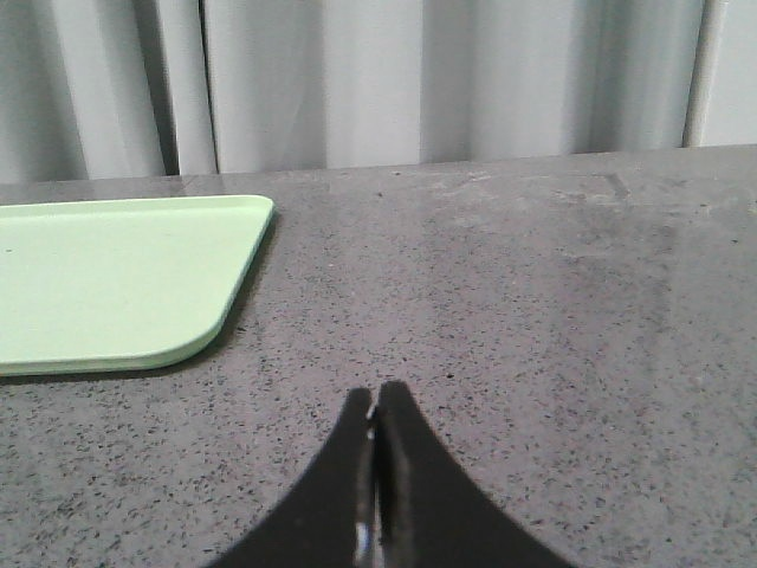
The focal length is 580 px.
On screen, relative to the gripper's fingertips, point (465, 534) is lower.
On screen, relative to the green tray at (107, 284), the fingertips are lower.
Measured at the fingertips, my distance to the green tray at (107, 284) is 330 mm.
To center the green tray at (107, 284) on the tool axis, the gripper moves 184 mm to the left and 75 mm down.
